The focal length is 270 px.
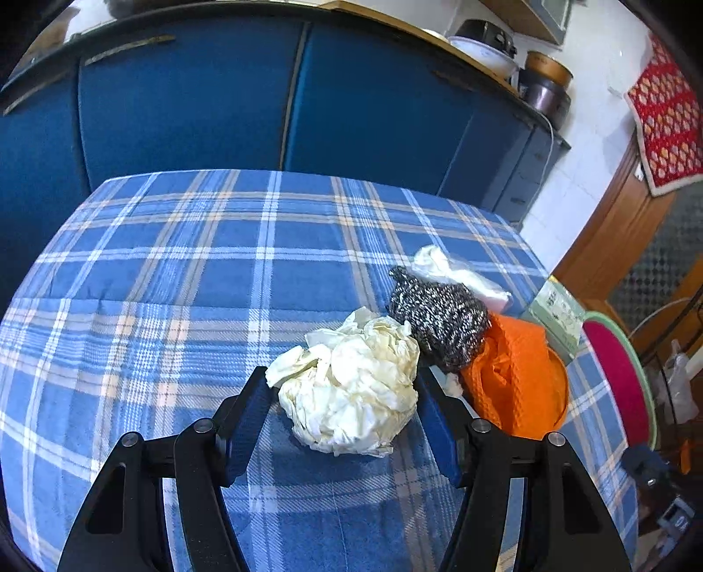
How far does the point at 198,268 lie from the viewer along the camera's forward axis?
0.160 metres

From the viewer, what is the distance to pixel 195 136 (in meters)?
0.335

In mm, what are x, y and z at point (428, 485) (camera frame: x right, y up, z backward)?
(39, -87, -102)

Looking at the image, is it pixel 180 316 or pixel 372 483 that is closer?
pixel 372 483

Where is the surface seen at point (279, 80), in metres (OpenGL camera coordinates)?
(-0.107, 0.360, -0.325)

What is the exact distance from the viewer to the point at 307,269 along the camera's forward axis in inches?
7.03

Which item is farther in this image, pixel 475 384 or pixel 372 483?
pixel 475 384

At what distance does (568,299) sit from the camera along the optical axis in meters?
0.191

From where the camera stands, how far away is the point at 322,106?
1.295ft

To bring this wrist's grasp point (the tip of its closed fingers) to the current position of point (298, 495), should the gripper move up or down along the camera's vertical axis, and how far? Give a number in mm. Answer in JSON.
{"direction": "down", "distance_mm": 47}

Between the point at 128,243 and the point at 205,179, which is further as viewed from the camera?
the point at 205,179

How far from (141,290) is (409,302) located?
0.164 m

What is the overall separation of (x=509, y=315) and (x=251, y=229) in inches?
8.53

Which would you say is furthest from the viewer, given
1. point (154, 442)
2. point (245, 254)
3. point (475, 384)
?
point (245, 254)

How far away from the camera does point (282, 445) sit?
0.105m

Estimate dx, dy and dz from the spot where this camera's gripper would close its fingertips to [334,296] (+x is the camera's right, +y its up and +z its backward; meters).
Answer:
(-0.007, 0.037, -0.037)

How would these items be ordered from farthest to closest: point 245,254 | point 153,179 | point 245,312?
point 153,179
point 245,254
point 245,312

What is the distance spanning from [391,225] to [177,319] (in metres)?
0.191

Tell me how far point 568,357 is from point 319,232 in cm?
21.4

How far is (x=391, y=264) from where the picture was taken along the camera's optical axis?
0.657ft

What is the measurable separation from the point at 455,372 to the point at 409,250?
120 mm

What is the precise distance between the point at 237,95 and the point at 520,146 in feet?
2.932

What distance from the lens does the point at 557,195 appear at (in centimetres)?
92.2

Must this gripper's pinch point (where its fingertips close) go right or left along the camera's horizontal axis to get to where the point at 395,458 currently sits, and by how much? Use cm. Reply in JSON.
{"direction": "right", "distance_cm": 2.3}

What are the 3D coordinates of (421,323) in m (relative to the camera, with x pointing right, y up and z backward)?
(0.037, -0.011, -0.129)

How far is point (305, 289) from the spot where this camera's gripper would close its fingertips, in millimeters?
60

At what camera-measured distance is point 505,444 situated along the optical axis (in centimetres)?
6.3
